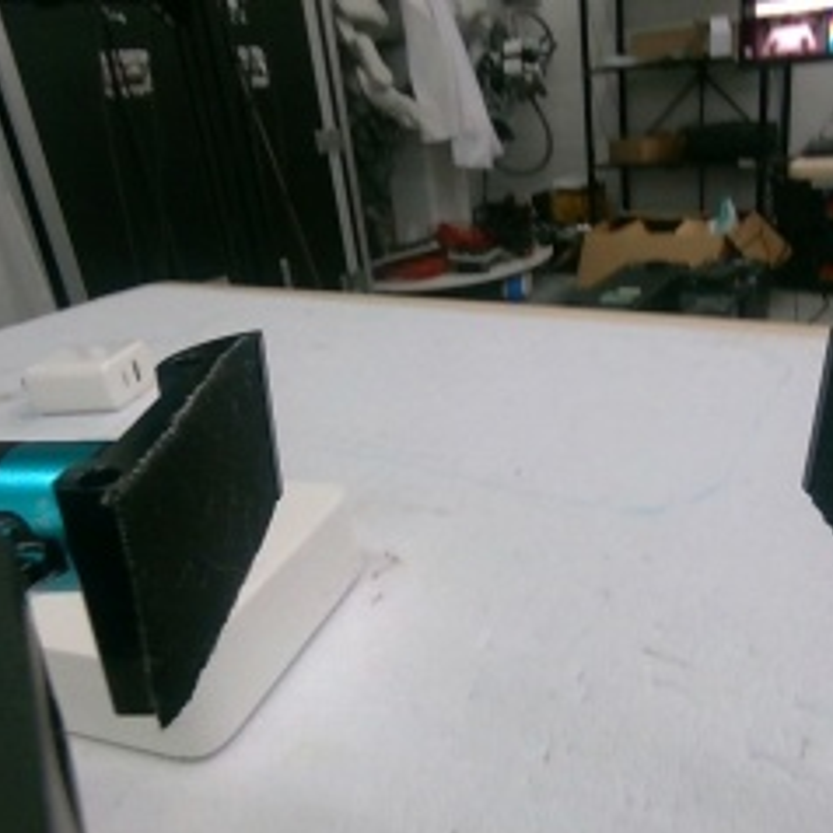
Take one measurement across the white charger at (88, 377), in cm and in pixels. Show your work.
Real size ≈ 3.5 cm
Edges: (86, 349), (92, 411)
Apparent size = √((92 − 86)² + (411 − 349)²) = 62 px
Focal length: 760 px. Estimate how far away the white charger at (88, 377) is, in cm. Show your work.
Distance from the camera = focal length × real size ÷ apparent size = 760 × 3.5 ÷ 62 = 42.9 cm
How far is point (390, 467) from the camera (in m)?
0.316
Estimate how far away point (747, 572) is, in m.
0.229
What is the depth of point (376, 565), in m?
0.251
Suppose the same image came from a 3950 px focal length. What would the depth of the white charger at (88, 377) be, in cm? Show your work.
Distance from the camera = focal length × real size ÷ apparent size = 3950 × 3.5 ÷ 62 = 223.0 cm
